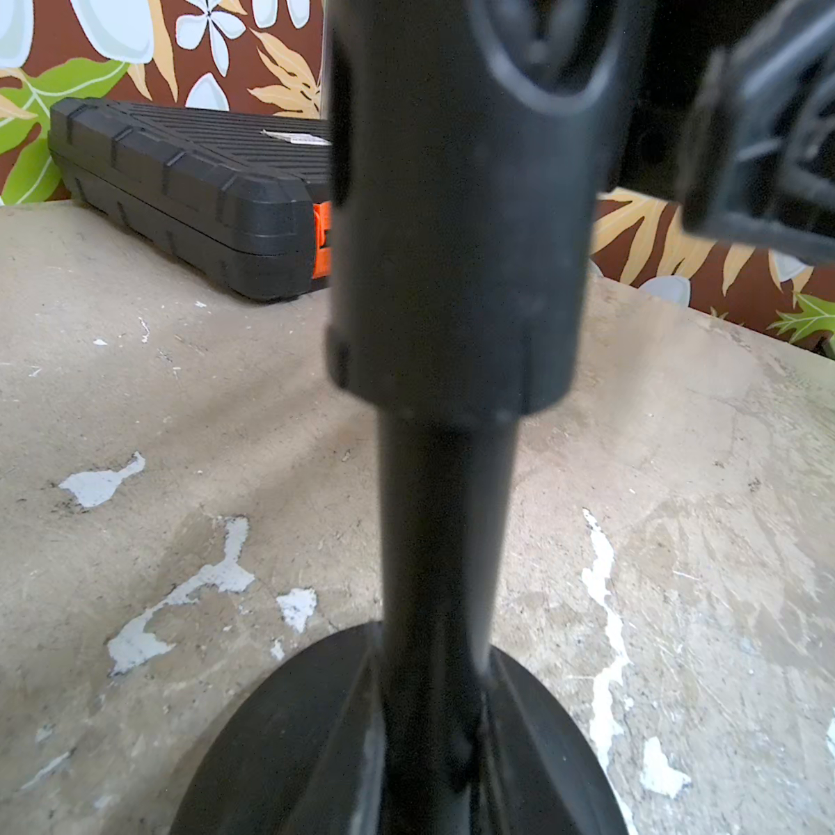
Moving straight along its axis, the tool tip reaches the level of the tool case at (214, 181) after 0.270 m.
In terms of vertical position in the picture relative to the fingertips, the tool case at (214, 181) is further up.
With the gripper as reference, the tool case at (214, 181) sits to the left.
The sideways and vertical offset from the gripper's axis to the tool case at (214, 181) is 0.142 m to the left and 0.076 m up.
